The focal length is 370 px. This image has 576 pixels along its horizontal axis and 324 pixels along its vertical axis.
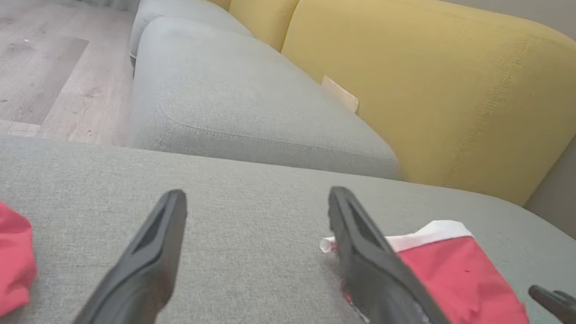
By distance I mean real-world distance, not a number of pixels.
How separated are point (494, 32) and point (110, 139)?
1.084 m

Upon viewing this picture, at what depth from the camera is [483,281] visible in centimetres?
30.1

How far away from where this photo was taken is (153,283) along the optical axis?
2.92 inches

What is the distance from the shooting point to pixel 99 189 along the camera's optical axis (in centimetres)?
31.7

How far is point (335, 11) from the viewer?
132.4 centimetres

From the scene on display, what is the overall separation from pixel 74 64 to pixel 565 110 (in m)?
1.860

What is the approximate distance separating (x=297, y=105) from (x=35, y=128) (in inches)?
32.80

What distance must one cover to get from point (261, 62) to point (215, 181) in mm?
801

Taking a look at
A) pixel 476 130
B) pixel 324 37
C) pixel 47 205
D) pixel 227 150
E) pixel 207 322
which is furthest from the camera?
pixel 324 37

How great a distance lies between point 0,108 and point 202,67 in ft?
2.490

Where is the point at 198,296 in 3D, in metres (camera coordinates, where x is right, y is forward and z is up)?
(-0.061, 0.247, -0.093)

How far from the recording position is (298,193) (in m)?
0.429

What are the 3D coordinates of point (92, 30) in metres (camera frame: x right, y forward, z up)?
(-1.304, 2.343, 0.882)

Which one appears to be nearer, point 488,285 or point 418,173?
point 488,285

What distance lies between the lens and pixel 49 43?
72.51 inches

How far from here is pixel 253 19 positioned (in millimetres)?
2075

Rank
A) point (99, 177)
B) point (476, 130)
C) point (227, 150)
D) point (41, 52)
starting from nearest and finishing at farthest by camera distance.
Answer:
point (99, 177), point (227, 150), point (476, 130), point (41, 52)

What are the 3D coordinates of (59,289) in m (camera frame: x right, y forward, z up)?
(-0.143, 0.215, -0.080)

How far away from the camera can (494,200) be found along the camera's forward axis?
68.7cm

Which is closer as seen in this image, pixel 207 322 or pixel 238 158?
pixel 207 322

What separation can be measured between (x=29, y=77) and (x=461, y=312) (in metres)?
1.679

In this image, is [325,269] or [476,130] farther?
[476,130]

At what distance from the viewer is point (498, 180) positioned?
849 millimetres
